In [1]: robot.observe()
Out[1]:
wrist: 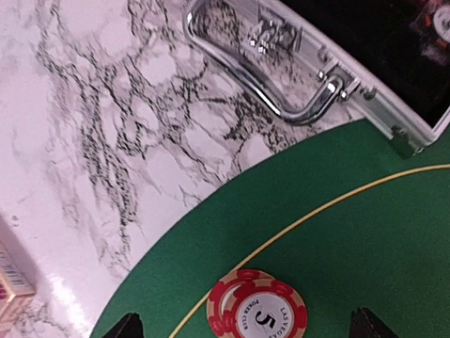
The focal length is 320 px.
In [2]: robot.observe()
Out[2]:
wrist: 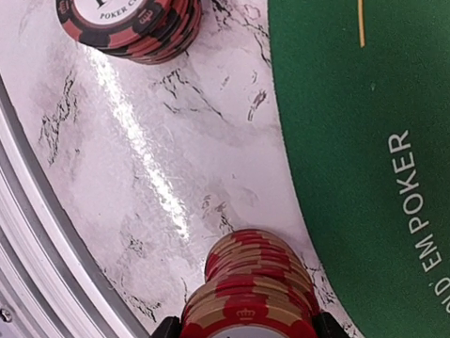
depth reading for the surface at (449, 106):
12 cm
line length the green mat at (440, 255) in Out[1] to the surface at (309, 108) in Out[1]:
11 cm
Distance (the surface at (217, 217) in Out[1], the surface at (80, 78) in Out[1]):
13 cm
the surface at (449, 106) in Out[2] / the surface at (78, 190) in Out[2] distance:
17 cm
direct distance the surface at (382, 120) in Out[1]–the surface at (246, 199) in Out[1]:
8 cm
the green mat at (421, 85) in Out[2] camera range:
12 cm
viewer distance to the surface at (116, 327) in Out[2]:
15 cm
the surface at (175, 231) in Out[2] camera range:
14 cm
